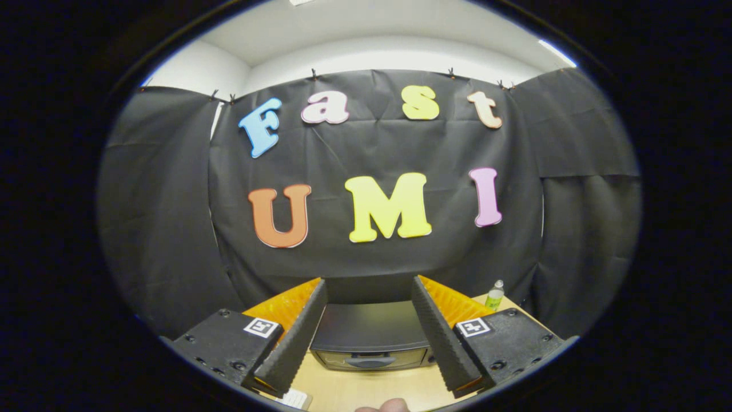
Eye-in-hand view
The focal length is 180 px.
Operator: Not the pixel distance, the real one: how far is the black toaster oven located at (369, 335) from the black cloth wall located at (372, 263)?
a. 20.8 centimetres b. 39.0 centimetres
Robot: b
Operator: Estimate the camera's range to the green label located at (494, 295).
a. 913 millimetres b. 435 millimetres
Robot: b
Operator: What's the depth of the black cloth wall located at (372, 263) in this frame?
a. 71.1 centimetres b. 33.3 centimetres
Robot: a
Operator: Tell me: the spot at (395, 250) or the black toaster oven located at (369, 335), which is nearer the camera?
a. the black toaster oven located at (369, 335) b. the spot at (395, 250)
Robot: a
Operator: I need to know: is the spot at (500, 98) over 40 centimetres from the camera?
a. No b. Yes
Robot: b
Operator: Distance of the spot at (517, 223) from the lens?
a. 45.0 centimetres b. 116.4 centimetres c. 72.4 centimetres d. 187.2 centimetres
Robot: c
